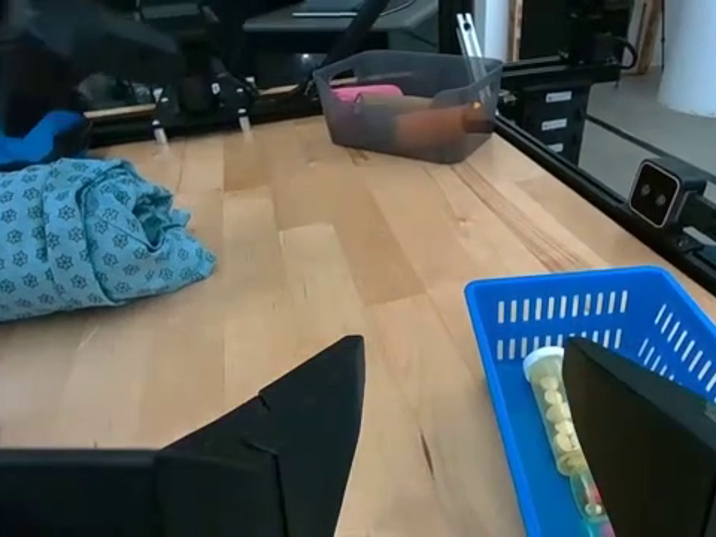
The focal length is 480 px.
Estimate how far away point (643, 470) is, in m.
0.074
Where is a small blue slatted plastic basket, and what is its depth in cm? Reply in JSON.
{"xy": [625, 308], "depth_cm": 29.4}
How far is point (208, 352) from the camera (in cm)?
34.2
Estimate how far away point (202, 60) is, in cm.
62.7
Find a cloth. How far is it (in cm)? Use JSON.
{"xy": [61, 237], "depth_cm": 33.1}
